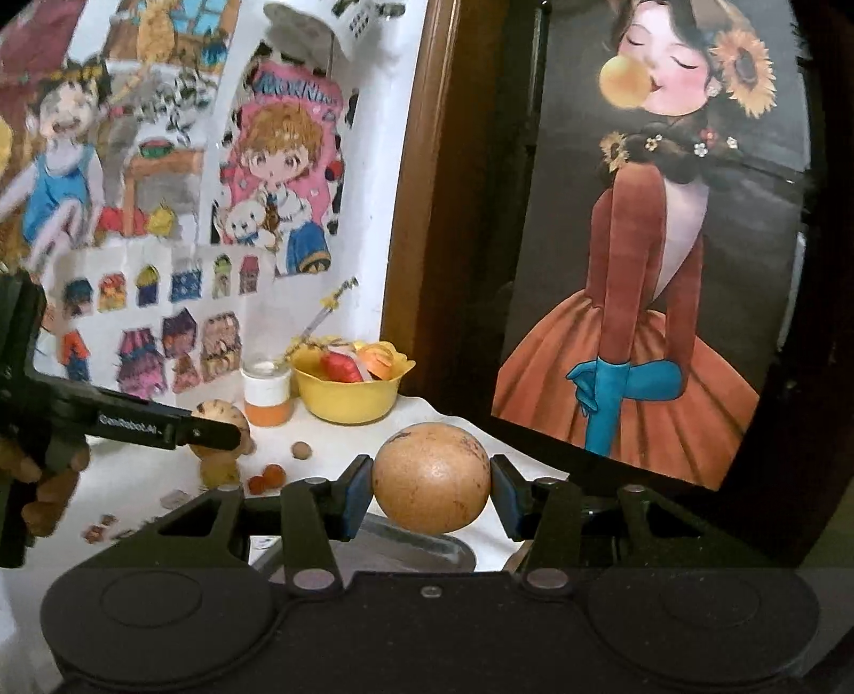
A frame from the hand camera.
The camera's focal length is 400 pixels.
Query: For someone standing across from the camera and looking straight back at it, is the white-lidded orange jar to the right or left of the round brown fruit seen at x=431, y=471?
A. left
B. right
Result: B. right
Query: If the round brown fruit seen at x=431, y=471 and the white-lidded orange jar exchange spots in this image, where does the round brown fruit seen at x=431, y=471 sit relative to the white-lidded orange jar, left or right?
A. right
B. left
Result: B. left
Query: If a slot were cut just big enough for the round brown fruit seen at x=431, y=471 to pass through lying flat, could the white-lidded orange jar also pass through it?
A. no
B. yes
Result: A. no
Query: If the round brown fruit seen at x=431, y=471 were picked up and set down right beside the white-lidded orange jar, would it have moved mostly toward the camera or away from the camera?
A. away from the camera
B. toward the camera
Result: A. away from the camera
